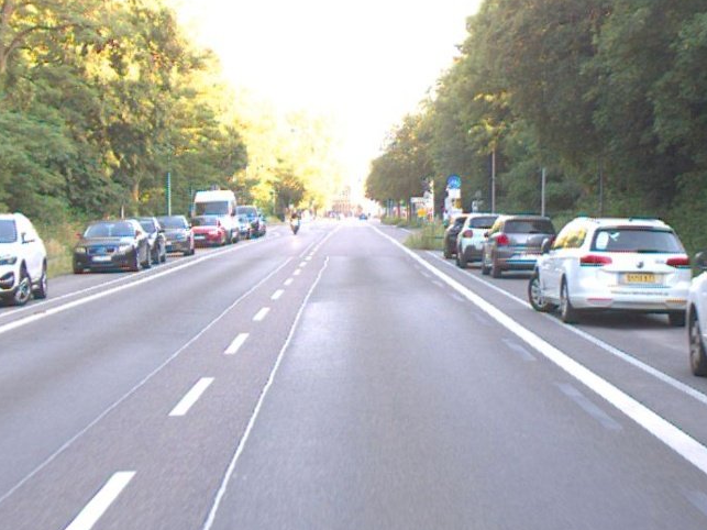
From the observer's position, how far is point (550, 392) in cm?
1537

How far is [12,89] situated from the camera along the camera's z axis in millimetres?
74475

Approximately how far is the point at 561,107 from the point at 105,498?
4695 cm

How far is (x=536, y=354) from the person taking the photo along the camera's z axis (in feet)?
64.1

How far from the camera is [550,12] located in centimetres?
5549

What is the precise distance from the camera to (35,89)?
248ft

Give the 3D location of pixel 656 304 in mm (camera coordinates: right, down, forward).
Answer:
(4216, 512, 24601)

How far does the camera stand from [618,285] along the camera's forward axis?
24.5 m

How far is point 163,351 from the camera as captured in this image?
66.3 ft

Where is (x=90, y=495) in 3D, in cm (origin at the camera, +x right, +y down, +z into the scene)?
(-143, 120, 980)

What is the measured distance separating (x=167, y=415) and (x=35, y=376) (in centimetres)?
419

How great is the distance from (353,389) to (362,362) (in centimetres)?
284

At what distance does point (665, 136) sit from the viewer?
171ft

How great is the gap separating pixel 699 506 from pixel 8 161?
63.5 m

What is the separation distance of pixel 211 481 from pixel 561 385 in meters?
6.36

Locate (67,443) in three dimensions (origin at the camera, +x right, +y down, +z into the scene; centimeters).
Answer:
(-194, 116, 1217)

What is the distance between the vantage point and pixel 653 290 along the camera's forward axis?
964 inches
